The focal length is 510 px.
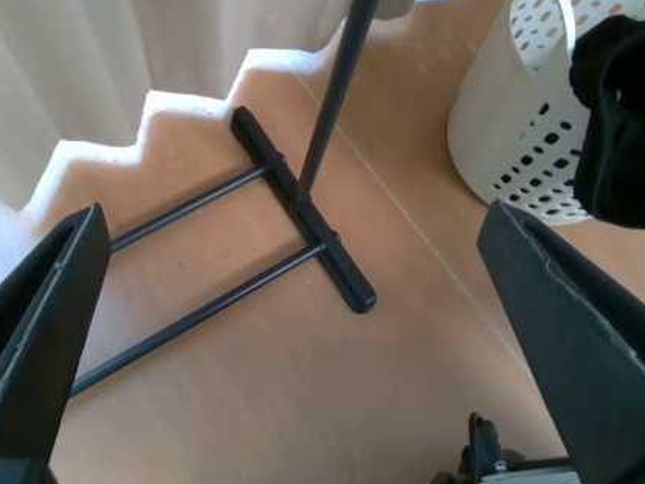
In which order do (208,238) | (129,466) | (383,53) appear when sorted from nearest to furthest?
(129,466)
(208,238)
(383,53)

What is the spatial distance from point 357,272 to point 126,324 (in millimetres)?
364

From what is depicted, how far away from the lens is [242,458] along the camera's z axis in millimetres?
706

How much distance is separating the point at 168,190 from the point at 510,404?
63.8 cm

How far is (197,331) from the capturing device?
759 millimetres

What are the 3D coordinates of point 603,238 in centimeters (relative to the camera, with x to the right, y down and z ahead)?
(48.3, -0.7, 94.5)

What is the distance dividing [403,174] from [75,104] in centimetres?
55.3

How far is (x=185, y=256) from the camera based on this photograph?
798 millimetres

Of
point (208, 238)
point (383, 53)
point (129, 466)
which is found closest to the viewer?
point (129, 466)

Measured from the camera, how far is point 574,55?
1.944ft

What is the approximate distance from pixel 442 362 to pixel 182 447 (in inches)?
16.16

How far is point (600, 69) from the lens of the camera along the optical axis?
559 millimetres

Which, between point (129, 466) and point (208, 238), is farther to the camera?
point (208, 238)

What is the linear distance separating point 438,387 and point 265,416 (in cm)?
26.5

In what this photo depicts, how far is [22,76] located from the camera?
62.5cm

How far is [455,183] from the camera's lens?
0.935m

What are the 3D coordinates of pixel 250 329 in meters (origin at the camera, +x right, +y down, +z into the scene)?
(-0.113, 0.134, 0.775)

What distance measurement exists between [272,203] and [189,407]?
35.2 cm

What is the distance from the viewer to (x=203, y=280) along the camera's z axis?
0.789m

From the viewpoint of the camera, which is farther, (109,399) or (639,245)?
(639,245)

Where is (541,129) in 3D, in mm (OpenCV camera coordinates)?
(285, -148, 706)

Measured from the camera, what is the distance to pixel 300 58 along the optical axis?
975 mm
